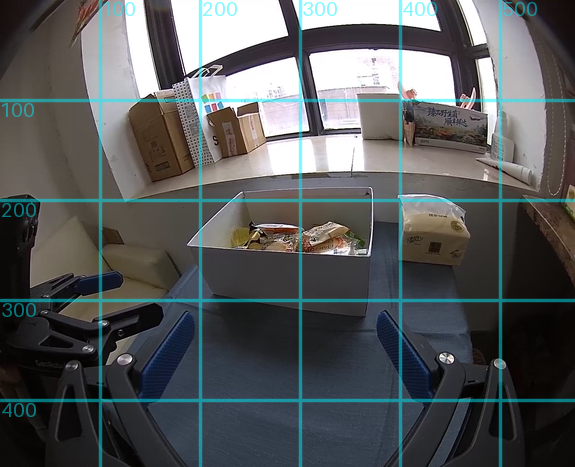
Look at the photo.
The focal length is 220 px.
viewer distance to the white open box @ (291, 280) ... 30.9 cm
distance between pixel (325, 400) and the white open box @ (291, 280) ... 17.2 cm
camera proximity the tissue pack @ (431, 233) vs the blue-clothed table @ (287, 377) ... the blue-clothed table
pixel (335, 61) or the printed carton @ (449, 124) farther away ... pixel (335, 61)
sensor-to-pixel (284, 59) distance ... 73.3 cm
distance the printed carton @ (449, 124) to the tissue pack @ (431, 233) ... 51.2 cm
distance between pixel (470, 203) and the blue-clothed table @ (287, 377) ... 52.5 cm
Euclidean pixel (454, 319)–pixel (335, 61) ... 102.3 cm
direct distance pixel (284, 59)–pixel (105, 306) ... 147.7 cm
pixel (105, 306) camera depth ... 82.7 cm
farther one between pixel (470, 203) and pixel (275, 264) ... pixel (470, 203)
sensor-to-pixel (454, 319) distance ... 25.2 cm
